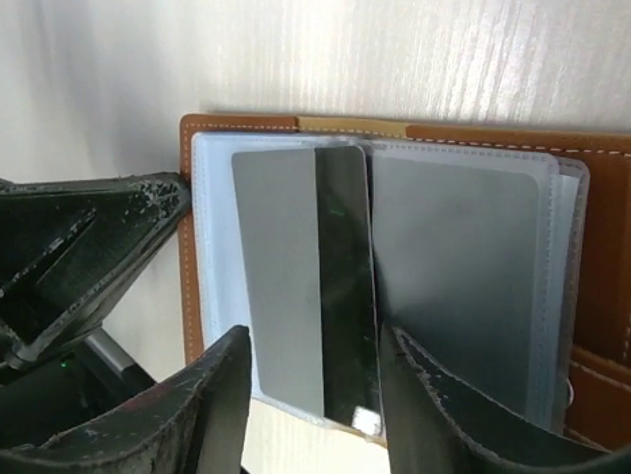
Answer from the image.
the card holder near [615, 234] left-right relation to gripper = right
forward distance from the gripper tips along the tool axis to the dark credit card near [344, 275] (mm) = 14
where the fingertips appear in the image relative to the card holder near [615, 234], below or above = below
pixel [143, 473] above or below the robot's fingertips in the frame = below
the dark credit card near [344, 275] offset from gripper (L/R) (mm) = right 7
